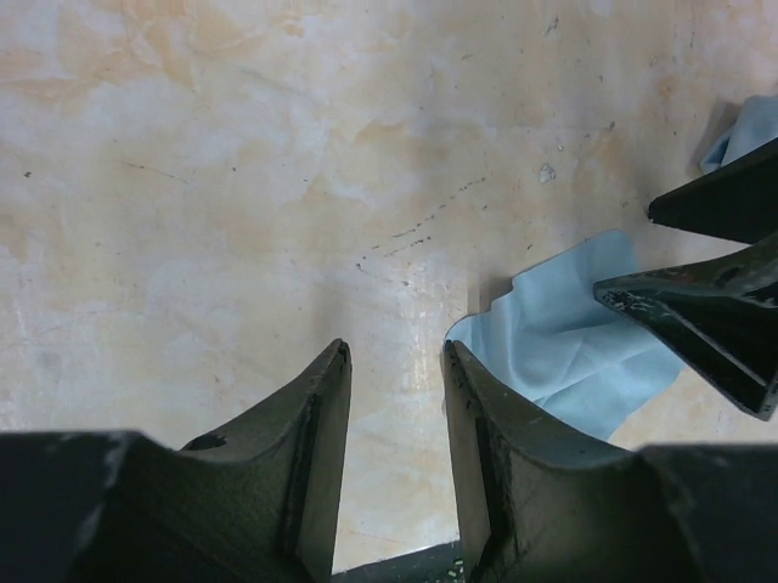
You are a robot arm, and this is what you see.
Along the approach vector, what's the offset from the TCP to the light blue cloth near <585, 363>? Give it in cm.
About 2.7 cm along the axis.
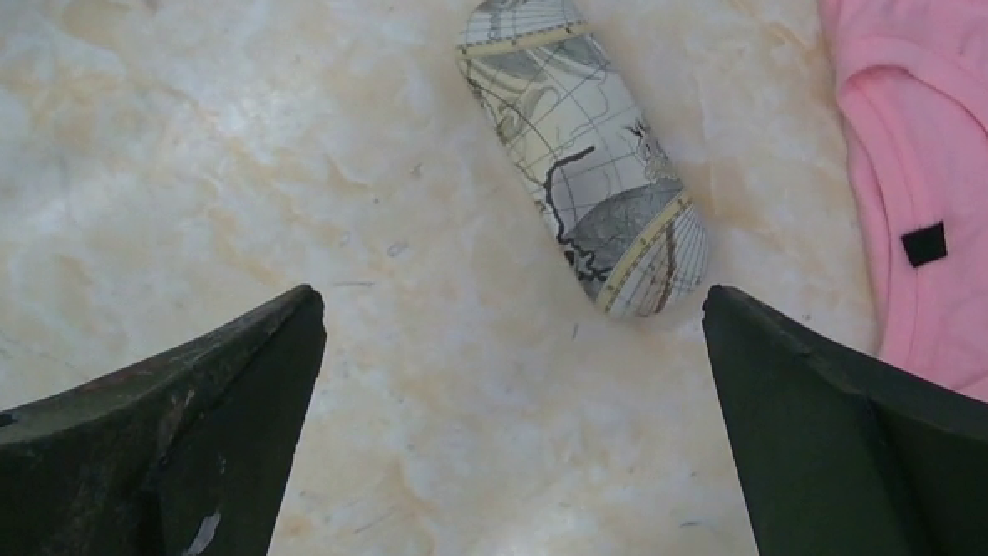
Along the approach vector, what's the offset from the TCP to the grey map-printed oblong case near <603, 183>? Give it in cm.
About 10.7 cm along the axis.
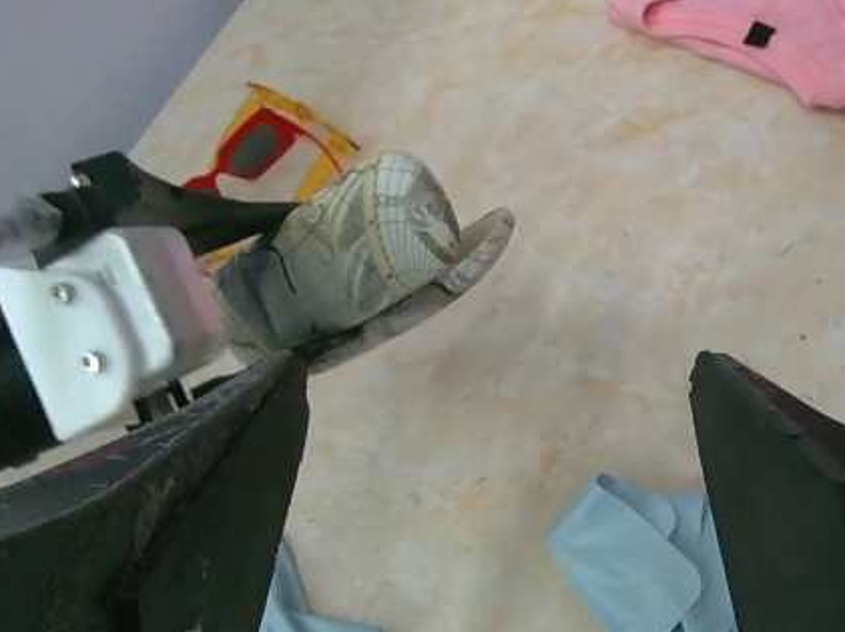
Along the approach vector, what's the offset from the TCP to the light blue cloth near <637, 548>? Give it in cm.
About 5.1 cm along the axis.
